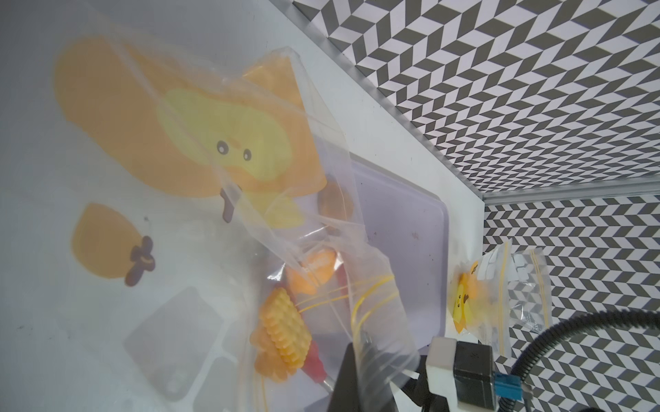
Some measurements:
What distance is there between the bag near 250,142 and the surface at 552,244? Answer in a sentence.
The vector from the bag near 250,142 to the surface at 552,244 has a length of 81.7 cm.
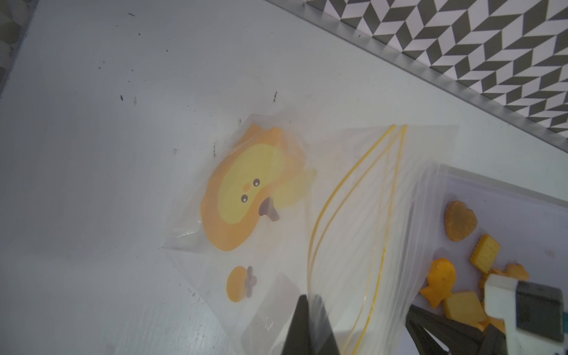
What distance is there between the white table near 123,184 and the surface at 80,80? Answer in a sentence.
The vector from the white table near 123,184 to the surface at 80,80 has a length of 11.3 cm.
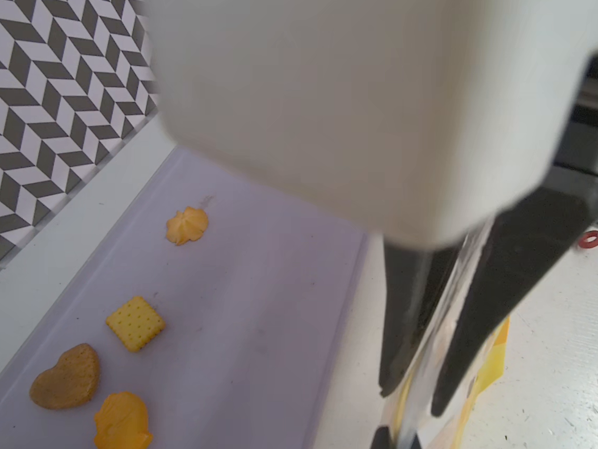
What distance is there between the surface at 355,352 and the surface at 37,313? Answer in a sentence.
The vector from the surface at 355,352 to the surface at 37,313 has a length of 31.5 cm.
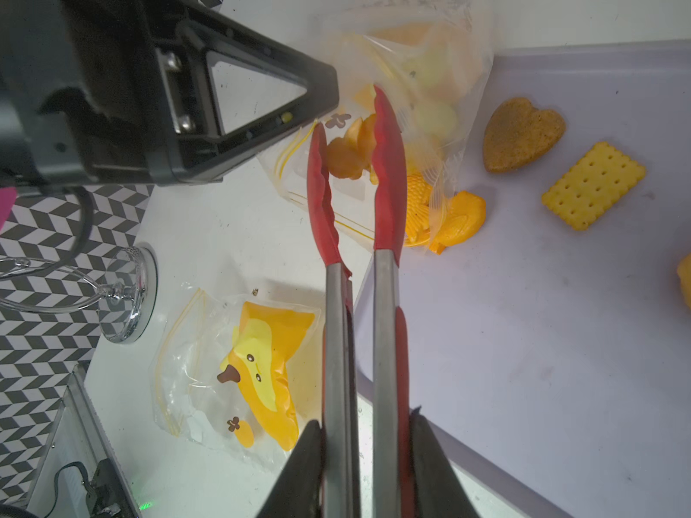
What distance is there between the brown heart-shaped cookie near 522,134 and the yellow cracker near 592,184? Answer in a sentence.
The vector from the brown heart-shaped cookie near 522,134 to the yellow cracker near 592,184 has a length of 5.3 cm.
